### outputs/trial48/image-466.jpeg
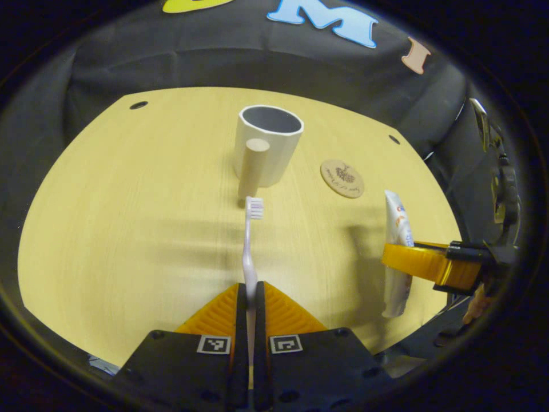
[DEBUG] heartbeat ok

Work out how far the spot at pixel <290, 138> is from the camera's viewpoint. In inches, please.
roughly 7.6 inches

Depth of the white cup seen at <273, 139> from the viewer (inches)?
roughly 7.4 inches

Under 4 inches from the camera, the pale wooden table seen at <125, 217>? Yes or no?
no

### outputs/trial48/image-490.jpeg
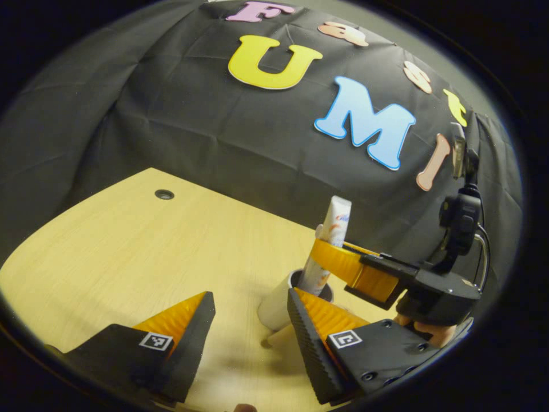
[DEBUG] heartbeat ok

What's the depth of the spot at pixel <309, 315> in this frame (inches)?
roughly 3.9 inches

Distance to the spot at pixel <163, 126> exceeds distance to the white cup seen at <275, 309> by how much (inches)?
roughly 13.0 inches

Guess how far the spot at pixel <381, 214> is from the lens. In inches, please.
roughly 28.6 inches

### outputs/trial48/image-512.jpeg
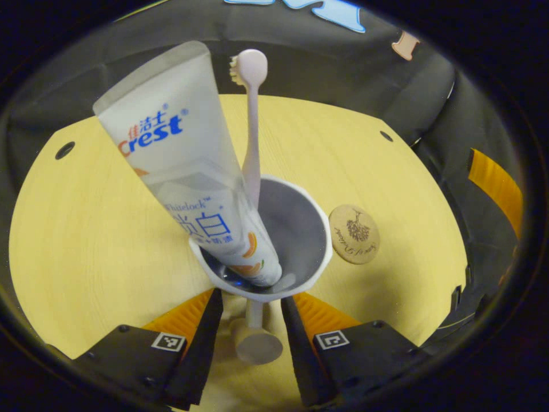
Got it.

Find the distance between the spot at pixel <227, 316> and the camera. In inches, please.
roughly 5.5 inches

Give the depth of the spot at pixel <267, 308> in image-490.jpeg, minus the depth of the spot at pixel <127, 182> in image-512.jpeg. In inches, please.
3.4 inches

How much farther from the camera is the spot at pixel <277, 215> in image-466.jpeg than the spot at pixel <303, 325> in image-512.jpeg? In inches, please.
6.2 inches

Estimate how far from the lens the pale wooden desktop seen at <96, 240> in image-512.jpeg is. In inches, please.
roughly 5.1 inches

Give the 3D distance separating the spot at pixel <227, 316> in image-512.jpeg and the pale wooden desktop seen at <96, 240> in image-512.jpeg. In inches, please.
roughly 6.9 inches

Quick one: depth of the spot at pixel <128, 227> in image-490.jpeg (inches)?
roughly 12.1 inches

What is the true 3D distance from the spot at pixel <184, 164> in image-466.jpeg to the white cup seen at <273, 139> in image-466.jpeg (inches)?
roughly 5.8 inches

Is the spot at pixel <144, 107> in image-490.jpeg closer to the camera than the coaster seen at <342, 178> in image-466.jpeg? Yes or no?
no

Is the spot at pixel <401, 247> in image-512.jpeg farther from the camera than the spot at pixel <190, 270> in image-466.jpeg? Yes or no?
yes

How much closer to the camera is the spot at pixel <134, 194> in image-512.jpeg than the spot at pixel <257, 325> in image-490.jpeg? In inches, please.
3.1 inches

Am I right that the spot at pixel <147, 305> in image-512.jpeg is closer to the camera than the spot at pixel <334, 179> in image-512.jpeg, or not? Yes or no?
yes

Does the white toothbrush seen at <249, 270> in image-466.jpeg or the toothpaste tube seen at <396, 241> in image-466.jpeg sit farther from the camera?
the toothpaste tube

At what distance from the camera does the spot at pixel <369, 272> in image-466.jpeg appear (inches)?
roughly 8.8 inches

